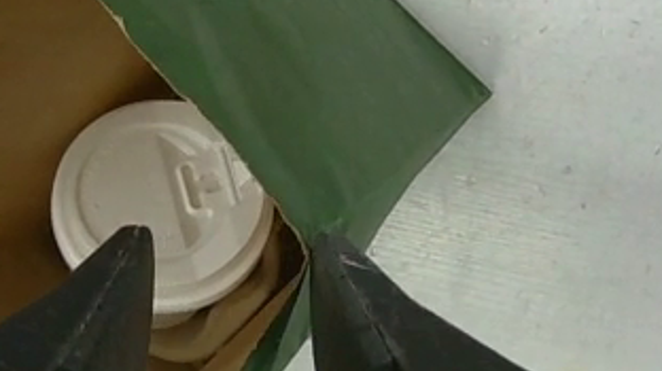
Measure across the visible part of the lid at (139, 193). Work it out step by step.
True size ≈ 8.8 cm
Edge pixels: (83, 132), (229, 291)
Apparent size = sqrt((229 - 83)^2 + (291 - 132)^2) = 216 px
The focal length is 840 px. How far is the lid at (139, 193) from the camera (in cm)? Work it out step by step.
Depth = focal length * true size / apparent size = 840 * 8.8 / 216 = 34.2 cm
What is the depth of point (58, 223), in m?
0.331
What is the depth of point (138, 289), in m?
0.134
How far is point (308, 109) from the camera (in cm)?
18.8
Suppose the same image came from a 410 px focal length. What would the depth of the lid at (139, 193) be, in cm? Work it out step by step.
Depth = focal length * true size / apparent size = 410 * 8.8 / 216 = 16.7 cm
